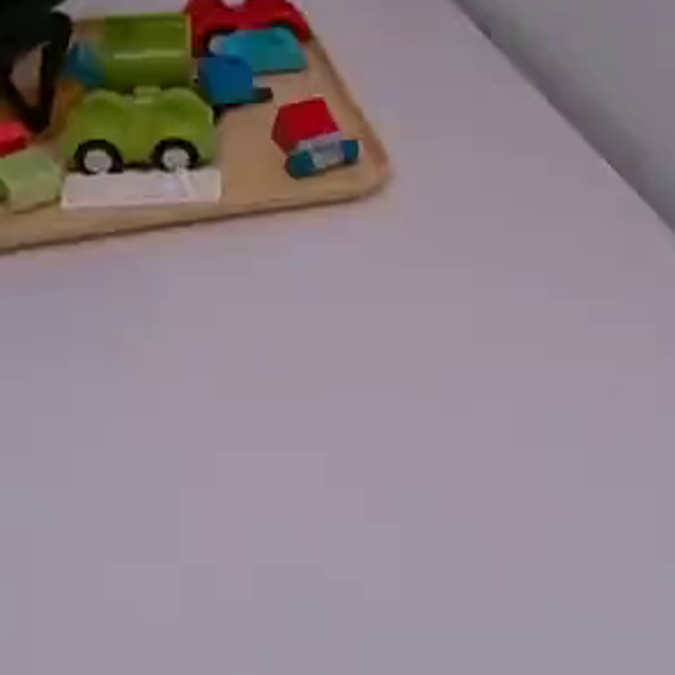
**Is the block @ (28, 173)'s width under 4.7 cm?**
Yep

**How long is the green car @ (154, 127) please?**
10 cm

